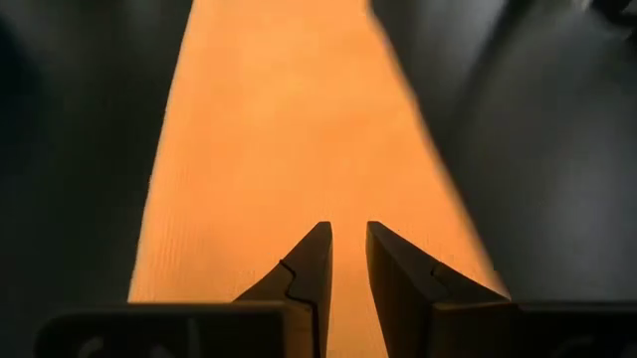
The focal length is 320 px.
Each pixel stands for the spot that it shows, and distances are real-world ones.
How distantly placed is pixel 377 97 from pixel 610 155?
0.567 ft

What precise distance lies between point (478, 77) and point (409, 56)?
5.9 cm

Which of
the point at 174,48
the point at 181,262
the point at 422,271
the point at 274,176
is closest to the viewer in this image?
the point at 422,271

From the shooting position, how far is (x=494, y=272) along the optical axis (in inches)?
6.25

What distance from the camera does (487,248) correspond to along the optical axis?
0.166 metres

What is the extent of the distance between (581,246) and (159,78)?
0.886ft

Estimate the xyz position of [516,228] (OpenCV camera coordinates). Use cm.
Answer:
(10.8, 2.5, 17.7)

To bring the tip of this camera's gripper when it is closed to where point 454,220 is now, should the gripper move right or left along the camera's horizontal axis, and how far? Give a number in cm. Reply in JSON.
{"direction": "right", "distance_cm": 6.2}

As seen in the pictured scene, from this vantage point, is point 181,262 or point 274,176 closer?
point 181,262

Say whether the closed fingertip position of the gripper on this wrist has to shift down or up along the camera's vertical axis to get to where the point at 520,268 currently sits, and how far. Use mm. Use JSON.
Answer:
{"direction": "down", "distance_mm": 25}

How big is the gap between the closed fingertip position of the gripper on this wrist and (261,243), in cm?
5.5

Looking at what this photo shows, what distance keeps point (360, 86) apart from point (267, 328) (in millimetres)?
216

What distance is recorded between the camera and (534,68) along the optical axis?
288 mm

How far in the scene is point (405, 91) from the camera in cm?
23.5

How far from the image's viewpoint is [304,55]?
242mm

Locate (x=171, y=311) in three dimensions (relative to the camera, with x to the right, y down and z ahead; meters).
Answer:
(-0.016, 0.014, 0.035)

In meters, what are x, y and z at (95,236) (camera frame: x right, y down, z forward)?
(-0.099, 0.023, 0.139)

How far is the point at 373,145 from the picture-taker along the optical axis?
19.8 centimetres

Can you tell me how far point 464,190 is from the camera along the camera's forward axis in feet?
0.617

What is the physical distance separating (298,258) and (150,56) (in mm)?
205

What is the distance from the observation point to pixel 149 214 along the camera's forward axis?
0.489ft

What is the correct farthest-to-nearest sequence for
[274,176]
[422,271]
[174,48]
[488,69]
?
[488,69] → [174,48] → [274,176] → [422,271]

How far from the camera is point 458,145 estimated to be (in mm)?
211

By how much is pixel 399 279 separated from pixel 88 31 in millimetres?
266

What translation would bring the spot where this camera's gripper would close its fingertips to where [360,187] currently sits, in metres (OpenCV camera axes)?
(0.012, -0.016, 0.067)

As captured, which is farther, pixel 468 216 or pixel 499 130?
pixel 499 130
